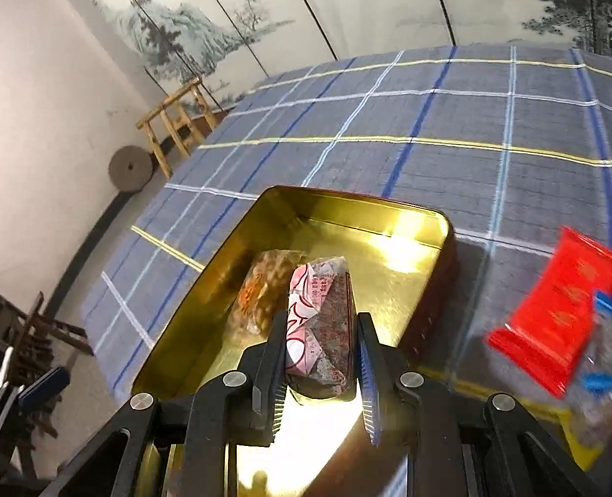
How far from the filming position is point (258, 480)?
0.175 metres

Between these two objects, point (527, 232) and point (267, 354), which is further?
point (527, 232)

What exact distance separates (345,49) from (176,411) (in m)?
1.281

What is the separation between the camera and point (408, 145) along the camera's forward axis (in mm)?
304

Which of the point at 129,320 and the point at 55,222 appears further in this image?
the point at 55,222

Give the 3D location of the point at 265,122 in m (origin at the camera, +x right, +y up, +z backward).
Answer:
(-0.073, 0.222, -0.511)

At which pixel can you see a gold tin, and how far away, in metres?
[200, 307], 0.258 metres

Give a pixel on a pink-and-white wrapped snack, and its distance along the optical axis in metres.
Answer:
(320,317), 0.103 metres

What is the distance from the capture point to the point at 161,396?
0.780 feet

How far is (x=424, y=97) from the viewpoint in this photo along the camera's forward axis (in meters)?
0.343

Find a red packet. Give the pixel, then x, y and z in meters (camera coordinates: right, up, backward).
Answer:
(558, 310), at (0.151, -0.039, -0.137)

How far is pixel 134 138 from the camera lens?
2662mm

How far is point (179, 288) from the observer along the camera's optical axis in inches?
13.62

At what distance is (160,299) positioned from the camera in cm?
35.5

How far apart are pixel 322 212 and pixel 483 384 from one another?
0.193 meters

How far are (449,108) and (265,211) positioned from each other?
9.61 inches

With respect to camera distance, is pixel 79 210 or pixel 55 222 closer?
pixel 55 222

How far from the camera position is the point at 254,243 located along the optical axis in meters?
0.285

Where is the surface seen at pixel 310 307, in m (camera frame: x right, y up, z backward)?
(0.001, -0.020, -0.105)

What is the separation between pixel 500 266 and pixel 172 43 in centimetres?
197.9
